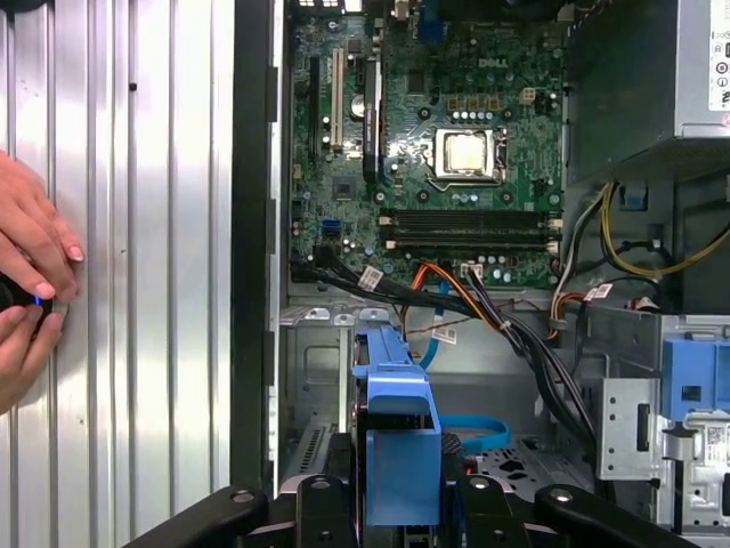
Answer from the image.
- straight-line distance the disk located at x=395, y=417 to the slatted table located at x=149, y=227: 39 centimeters
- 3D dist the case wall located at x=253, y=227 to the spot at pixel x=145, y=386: 27 centimeters
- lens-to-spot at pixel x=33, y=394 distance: 44 centimeters
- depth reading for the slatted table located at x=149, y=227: 44 centimeters
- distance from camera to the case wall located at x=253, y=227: 26 centimeters
